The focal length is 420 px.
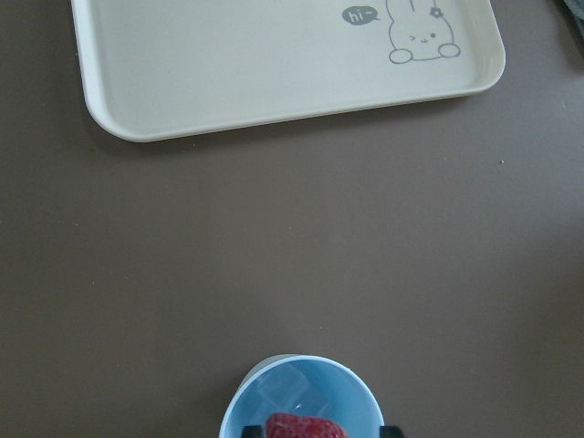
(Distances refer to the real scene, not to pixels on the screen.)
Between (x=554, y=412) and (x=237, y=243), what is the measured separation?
0.250m

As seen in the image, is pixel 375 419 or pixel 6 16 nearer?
pixel 375 419

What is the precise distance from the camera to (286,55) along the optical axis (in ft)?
1.024

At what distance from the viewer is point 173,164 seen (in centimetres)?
28.7

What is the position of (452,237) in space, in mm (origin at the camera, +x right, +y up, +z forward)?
(115, -12, 307)

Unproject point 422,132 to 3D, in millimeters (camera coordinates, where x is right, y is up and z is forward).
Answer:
(98, 67, 318)

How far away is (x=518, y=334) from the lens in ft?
0.989

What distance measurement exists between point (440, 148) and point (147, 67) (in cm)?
21.9

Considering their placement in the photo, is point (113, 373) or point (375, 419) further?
point (113, 373)

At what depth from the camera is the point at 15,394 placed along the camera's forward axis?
249 millimetres

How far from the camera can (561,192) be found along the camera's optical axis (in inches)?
12.86

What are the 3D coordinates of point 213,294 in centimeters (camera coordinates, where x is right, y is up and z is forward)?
(-5.1, -4.7, 27.6)

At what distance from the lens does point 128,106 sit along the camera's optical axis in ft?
0.945

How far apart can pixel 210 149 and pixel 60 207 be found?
10.3 centimetres

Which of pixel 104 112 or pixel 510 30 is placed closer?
pixel 104 112

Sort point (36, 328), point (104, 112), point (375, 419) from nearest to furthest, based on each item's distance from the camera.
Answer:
point (375, 419) → point (36, 328) → point (104, 112)

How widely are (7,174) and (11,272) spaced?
0.205 feet

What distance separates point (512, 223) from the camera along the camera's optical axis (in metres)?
0.316

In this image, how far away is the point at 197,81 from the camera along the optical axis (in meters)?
0.298

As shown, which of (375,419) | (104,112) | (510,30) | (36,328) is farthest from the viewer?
(510,30)

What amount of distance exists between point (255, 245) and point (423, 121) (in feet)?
0.519

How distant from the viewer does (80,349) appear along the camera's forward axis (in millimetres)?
259

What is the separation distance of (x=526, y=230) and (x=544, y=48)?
15.6 cm
